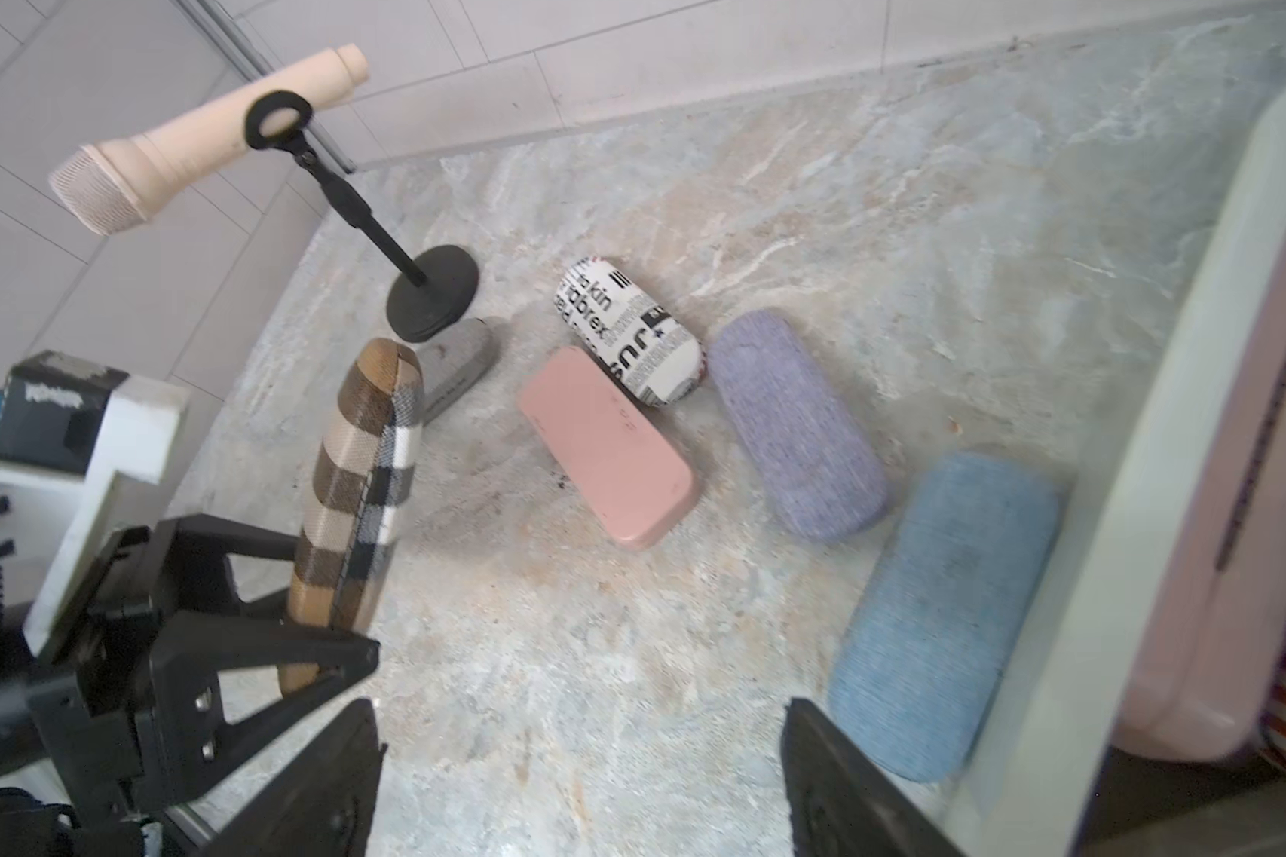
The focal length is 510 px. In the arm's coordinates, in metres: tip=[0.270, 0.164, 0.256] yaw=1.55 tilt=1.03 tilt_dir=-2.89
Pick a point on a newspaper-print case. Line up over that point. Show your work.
Newspaper-print case: at (626, 340)
Going straight down, the gripper lands at: (746, 732)
Error right in the picture ≈ -0.046 m
Error up in the picture ≈ 0.248 m
Picture right, in the arm's axes = (cos(yaw), sin(yaw)) = (cos(1.55), sin(1.55)) = (0.021, 1.000)
Picture up, in the arm's axes = (-sin(yaw), cos(yaw)) = (-1.000, 0.021)
Move = error right × picture right + error up × picture up = -0.046 × (0.021, 1.000) + 0.248 × (-1.000, 0.021) = (-0.249, -0.041) m
Target = tip + move = (0.270, 0.164) + (-0.249, -0.041) = (0.021, 0.123) m
Length of the move = √((-0.249)² + (-0.041)²) = 0.252 m
Lined up to begin with (within 0.02 m)? 0.252 ≥ 0.02, so no
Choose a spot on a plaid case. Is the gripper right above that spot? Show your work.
Plaid case: at (365, 485)
Going straight down, the gripper lands at: (746, 732)
Error right in the picture ≈ -0.116 m
Error up in the picture ≈ 0.083 m
Picture right, in the arm's axes = (cos(yaw), sin(yaw)) = (cos(1.55), sin(1.55)) = (0.021, 1.000)
Picture up, in the arm's axes = (-sin(yaw), cos(yaw)) = (-1.000, 0.021)
Move = error right × picture right + error up × picture up = -0.116 × (0.021, 1.000) + 0.083 × (-1.000, 0.021) = (-0.085, -0.114) m
Target = tip + move = (0.270, 0.164) + (-0.085, -0.114) = (0.185, 0.050) m
Length of the move = √((-0.085)² + (-0.114)²) = 0.142 m
Lined up (within 0.02 m)? 0.142 ≥ 0.02, so no
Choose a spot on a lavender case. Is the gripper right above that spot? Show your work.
Lavender case: at (795, 421)
Going straight down, the gripper lands at: (746, 732)
Error right in the picture ≈ 0.060 m
Error up in the picture ≈ 0.159 m
Picture right, in the arm's axes = (cos(yaw), sin(yaw)) = (cos(1.55), sin(1.55)) = (0.021, 1.000)
Picture up, in the arm's axes = (-sin(yaw), cos(yaw)) = (-1.000, 0.021)
Move = error right × picture right + error up × picture up = 0.060 × (0.021, 1.000) + 0.159 × (-1.000, 0.021) = (-0.158, 0.063) m
Target = tip + move = (0.270, 0.164) + (-0.158, 0.063) = (0.112, 0.227) m
Length of the move = √((-0.158)² + 0.063²) = 0.170 m
Lined up (within 0.02 m)? 0.170 ≥ 0.02, so no
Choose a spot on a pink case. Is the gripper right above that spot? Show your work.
Pink case: at (607, 447)
Going straight down, the gripper lands at: (746, 732)
Error right in the picture ≈ -0.069 m
Error up in the picture ≈ 0.170 m
Picture right, in the arm's axes = (cos(yaw), sin(yaw)) = (cos(1.55), sin(1.55)) = (0.021, 1.000)
Picture up, in the arm's axes = (-sin(yaw), cos(yaw)) = (-1.000, 0.021)
Move = error right × picture right + error up × picture up = -0.069 × (0.021, 1.000) + 0.170 × (-1.000, 0.021) = (-0.171, -0.065) m
Target = tip + move = (0.270, 0.164) + (-0.171, -0.065) = (0.099, 0.099) m
Length of the move = √((-0.171)² + (-0.065)²) = 0.183 m
Lined up (within 0.02 m)? 0.183 ≥ 0.02, so no
